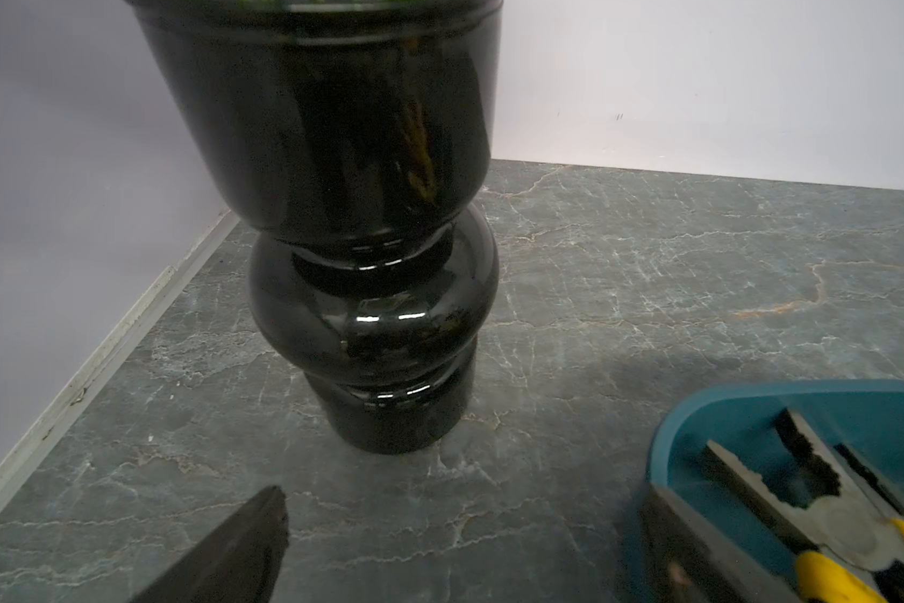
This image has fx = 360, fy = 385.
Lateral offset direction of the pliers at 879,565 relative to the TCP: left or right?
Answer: right
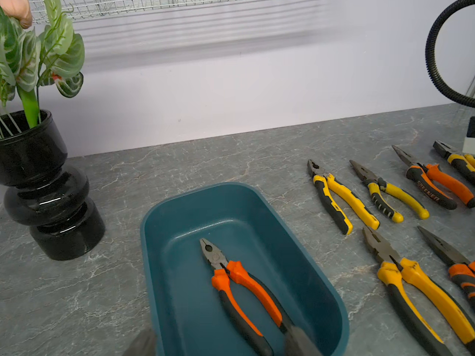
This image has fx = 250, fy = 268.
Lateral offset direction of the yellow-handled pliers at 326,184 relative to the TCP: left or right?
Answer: right
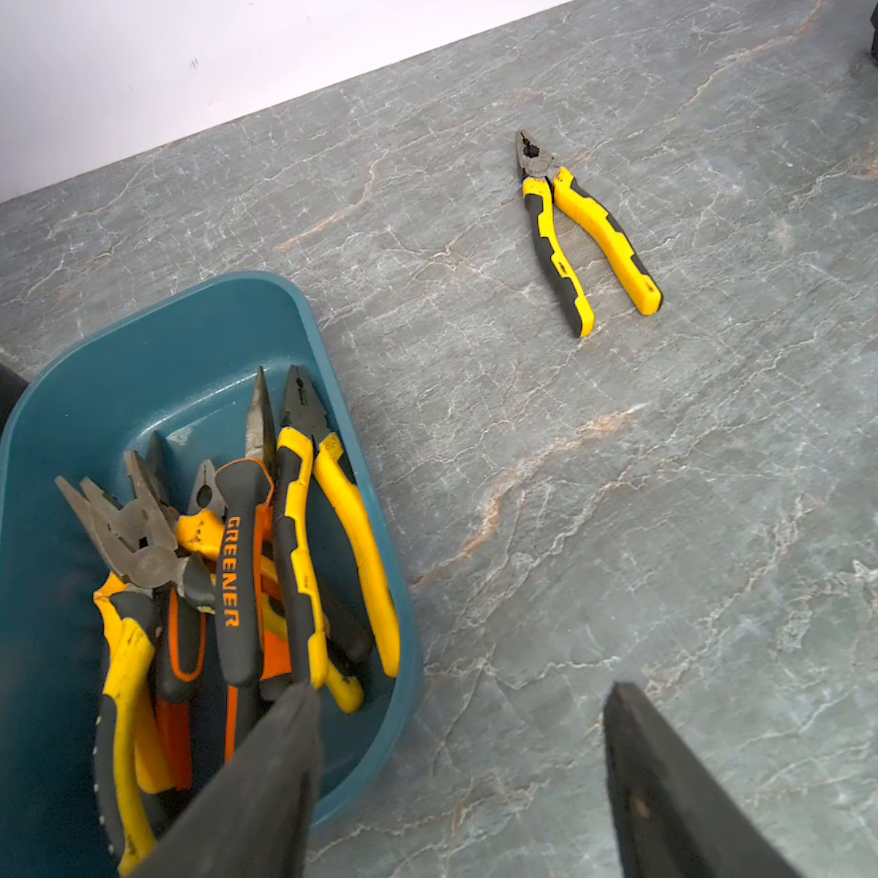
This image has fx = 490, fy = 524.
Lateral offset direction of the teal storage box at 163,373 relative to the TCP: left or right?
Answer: left
